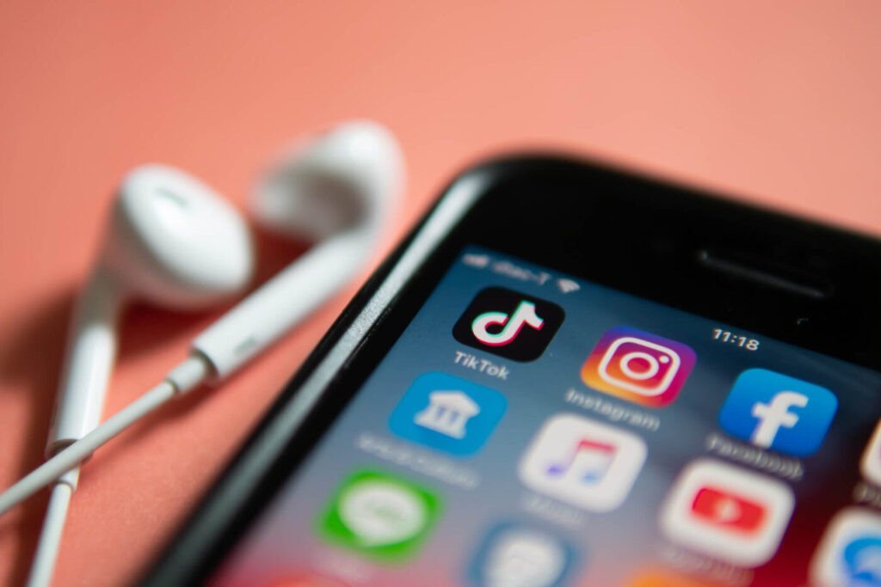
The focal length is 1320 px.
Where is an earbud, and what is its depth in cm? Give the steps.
Position in the image: (147, 267)
Edges: (46, 452), (208, 188)
Span in the image = sqrt((208 - 46)^2 + (452 - 188)^2) = 310 px
Actual span: about 3.3 cm
Distance from the camera = focal length * actual span / span in the image = 1320 * 3.3 / 310 = 14.1 cm
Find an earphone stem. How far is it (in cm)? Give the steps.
Position in the image: (86, 362)
Edges: (51, 455), (106, 273)
Span in the image = sqrt((106 - 51)^2 + (455 - 273)^2) = 190 px
Actual span: about 1.9 cm
Distance from the camera = focal length * actual span / span in the image = 1320 * 1.9 / 190 = 13.2 cm
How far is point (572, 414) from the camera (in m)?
0.124
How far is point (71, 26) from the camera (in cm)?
18.7
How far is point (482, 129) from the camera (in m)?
0.179
